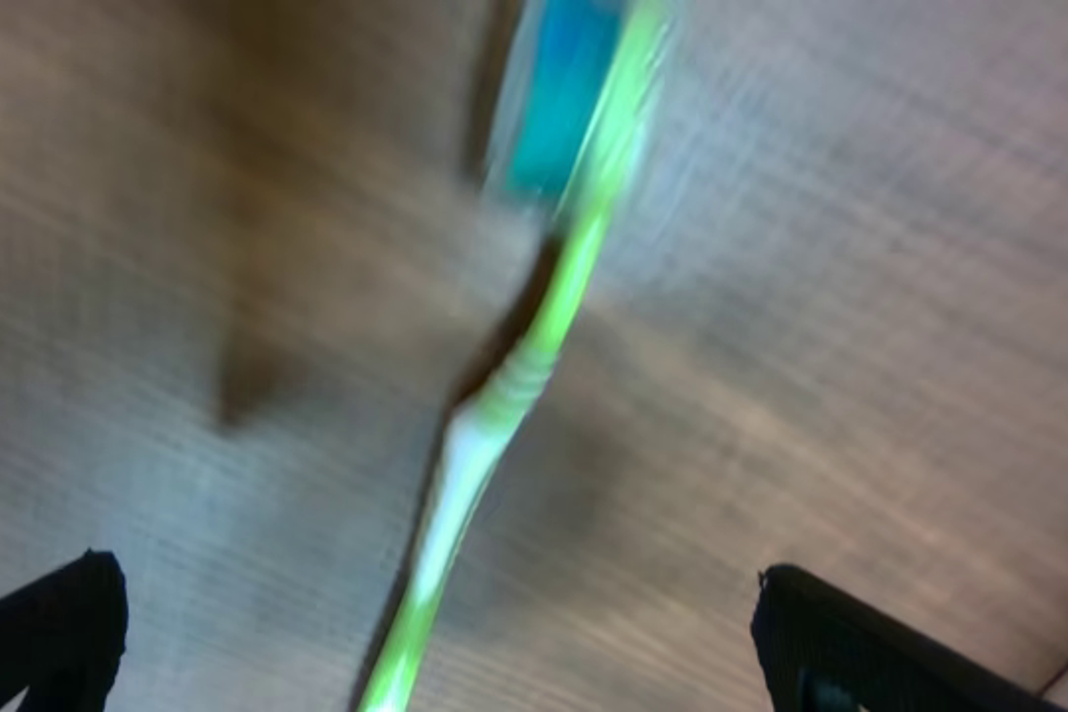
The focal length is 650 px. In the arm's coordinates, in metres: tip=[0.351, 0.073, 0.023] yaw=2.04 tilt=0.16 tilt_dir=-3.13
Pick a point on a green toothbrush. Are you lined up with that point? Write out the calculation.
Green toothbrush: at (489, 416)
Spot straight below the gripper: (429, 480)
Offset right in the picture ≈ 0.010 m
Offset up in the picture ≈ 0.014 m
Picture right, in the arm's axes = (cos(yaw), sin(yaw)) = (cos(2.04), sin(2.04)) = (-0.452, 0.892)
Picture up, in the arm's axes = (-sin(yaw), cos(yaw)) = (-0.892, -0.452)
Move = offset right × picture right + offset up × picture up = 0.010 × (-0.452, 0.892) + 0.014 × (-0.892, -0.452) = (-0.017, 0.003) m
New position = tip + move = (0.351, 0.073) + (-0.017, 0.003) = (0.334, 0.076) m
Distance to move = √((-0.017)² + 0.003²) = 0.017 m
Lined up (within 0.02 m)? 0.017 < 0.02, so yes
